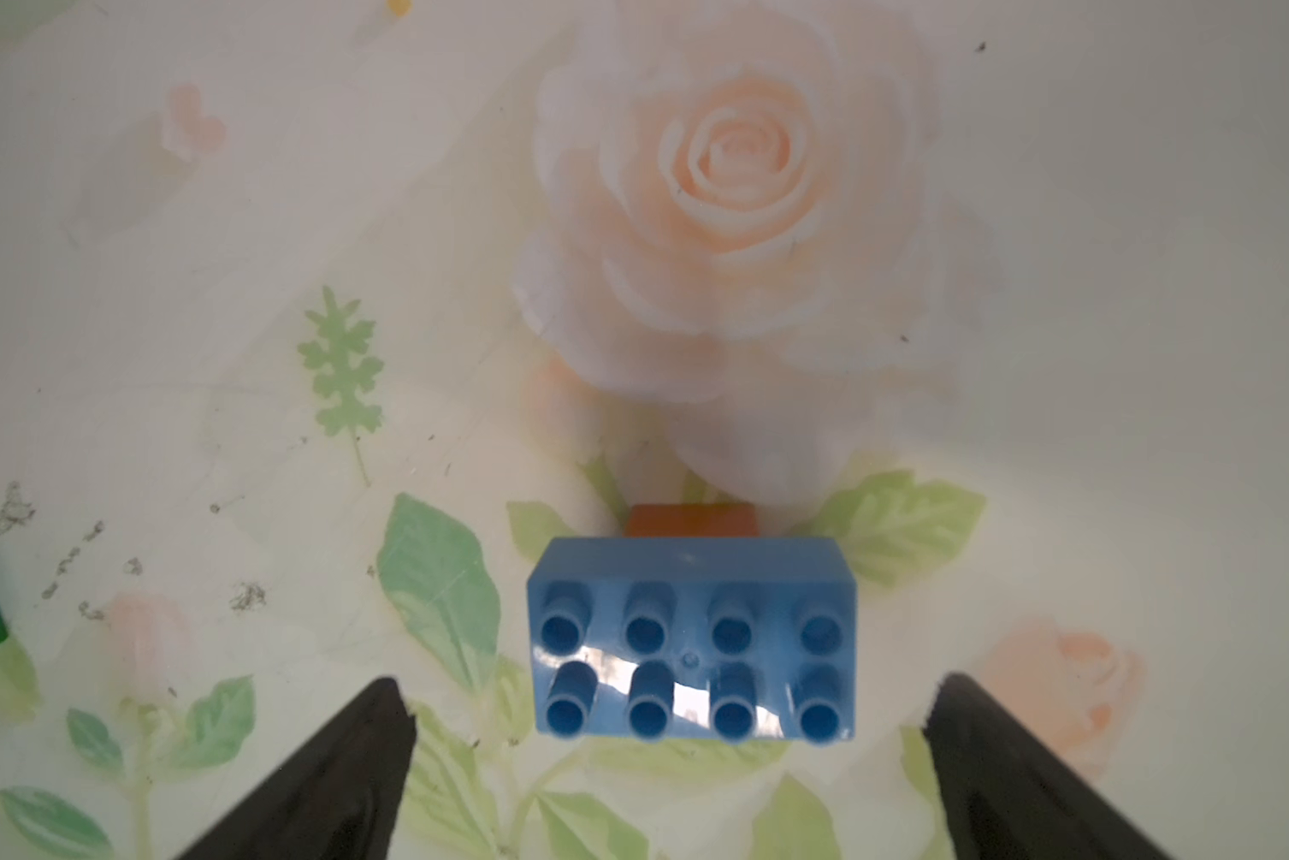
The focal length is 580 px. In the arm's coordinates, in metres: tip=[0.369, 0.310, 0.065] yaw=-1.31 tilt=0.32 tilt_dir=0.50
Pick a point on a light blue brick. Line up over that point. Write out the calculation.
Light blue brick: at (689, 661)
Where the gripper would land: (678, 642)
Error right in the picture ≈ 0.002 m
Error up in the picture ≈ -0.004 m
Picture right, in the arm's axes = (cos(yaw), sin(yaw)) = (cos(-1.31), sin(-1.31)) = (0.258, -0.966)
Picture up, in the arm's axes = (-sin(yaw), cos(yaw)) = (0.966, 0.258)
Move = error right * picture right + error up * picture up = 0.002 * (0.258, -0.966) + (-0.004) * (0.966, 0.258) = (-0.003, -0.003) m
New position = tip + move = (0.369, 0.310) + (-0.003, -0.003) = (0.366, 0.307) m
Length of the move = sqrt((-0.003)^2 + (-0.003)^2) = 0.004 m
Lined up already (within 0.02 m)? 0.004 < 0.02, so yes
